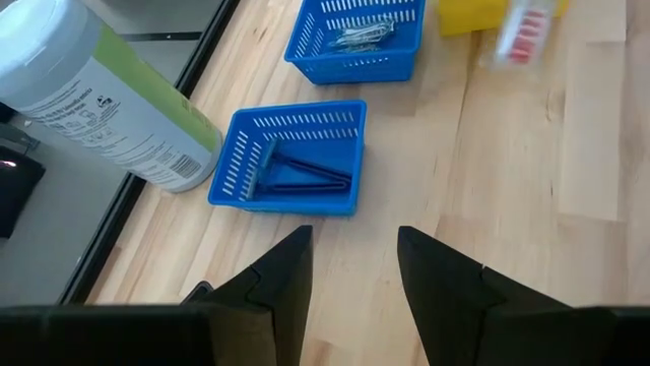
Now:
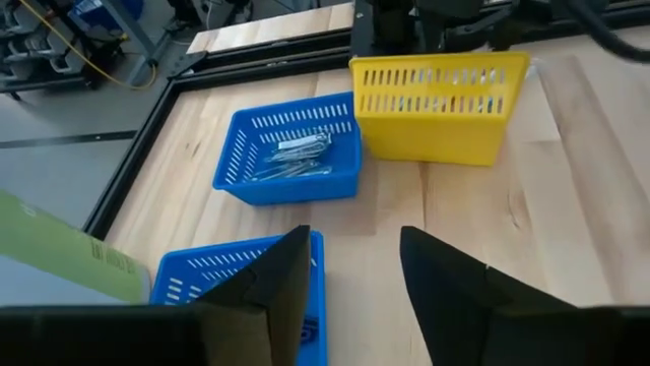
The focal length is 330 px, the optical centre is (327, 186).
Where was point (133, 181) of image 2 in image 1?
[208, 60]
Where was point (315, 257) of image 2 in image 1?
[357, 127]
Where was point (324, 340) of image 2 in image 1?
[356, 180]
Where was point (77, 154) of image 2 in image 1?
[151, 51]
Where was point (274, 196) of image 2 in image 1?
[329, 76]
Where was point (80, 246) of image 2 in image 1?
[173, 96]
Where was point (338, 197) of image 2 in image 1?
[386, 83]
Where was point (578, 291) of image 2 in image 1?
[588, 178]
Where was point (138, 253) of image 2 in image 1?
[212, 118]
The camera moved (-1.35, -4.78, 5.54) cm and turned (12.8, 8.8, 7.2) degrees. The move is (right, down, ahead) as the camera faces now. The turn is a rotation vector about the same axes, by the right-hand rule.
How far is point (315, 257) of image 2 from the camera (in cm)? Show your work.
Match in image 1: (357, 127)
Lens distortion: small
Corrected for the turn = (357, 127) rotated by (-12.8, -8.8, -7.2) degrees = (303, 201)
Parallax in y = 201 − 257 = -56 px
Pixels from centre = 201 − 186 = 15 px
Depth = (focal length × move down − pixels from centre × move ahead) / parallax = (330 × (-4.78) − 15 × 5.54) / (-56) = (-1577.4 − 83.1) / (-56) = -1660.5 / (-56) = 29.7 cm
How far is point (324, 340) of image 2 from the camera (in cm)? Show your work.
Match in image 1: (356, 180)
Lens distortion: small
Corrected for the turn = (356, 180) rotated by (-12.8, -8.8, -7.2) degrees = (309, 254)
Parallax in y = 254 − 340 = -86 px
Pixels from centre = 254 − 186 = 68 px
Depth = (focal length × move down − pixels from centre × move ahead) / parallax = (330 × (-4.78) − 68 × 5.54) / (-86) = (-1577.4 − 376.72) / (-86) = -1954.12 / (-86) = 22.7 cm
